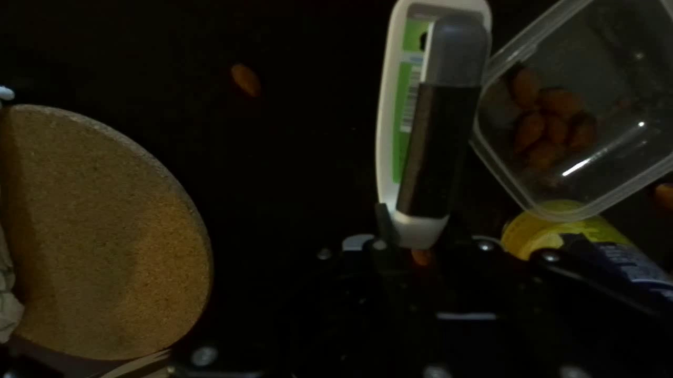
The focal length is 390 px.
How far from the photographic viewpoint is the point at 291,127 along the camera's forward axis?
8.09 inches

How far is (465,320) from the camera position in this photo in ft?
0.321

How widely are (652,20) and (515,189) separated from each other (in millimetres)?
88

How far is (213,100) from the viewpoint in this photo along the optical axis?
0.663 feet

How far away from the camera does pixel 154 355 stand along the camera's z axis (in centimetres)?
24.6

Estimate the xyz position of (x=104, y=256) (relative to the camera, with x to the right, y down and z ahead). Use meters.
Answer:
(-0.145, 0.041, 0.238)

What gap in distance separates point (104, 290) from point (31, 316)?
64 millimetres

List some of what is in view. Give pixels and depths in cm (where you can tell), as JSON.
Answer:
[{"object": "round cork mat", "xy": [121, 236], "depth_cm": 23.1}, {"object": "clear plastic tub", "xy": [625, 192]}, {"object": "yellow can", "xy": [620, 251], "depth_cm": 16.1}]

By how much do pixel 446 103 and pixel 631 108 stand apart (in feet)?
0.442

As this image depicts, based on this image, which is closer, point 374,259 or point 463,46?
point 463,46

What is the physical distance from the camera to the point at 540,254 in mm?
121

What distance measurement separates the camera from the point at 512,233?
8.22 inches

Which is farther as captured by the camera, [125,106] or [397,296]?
[125,106]

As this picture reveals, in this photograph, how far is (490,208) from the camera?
216 mm

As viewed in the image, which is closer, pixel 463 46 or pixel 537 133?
pixel 463 46

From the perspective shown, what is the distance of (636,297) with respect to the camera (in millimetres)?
102

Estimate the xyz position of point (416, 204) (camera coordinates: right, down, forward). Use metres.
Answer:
(0.026, 0.005, 0.128)

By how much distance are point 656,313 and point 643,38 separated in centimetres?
13.3
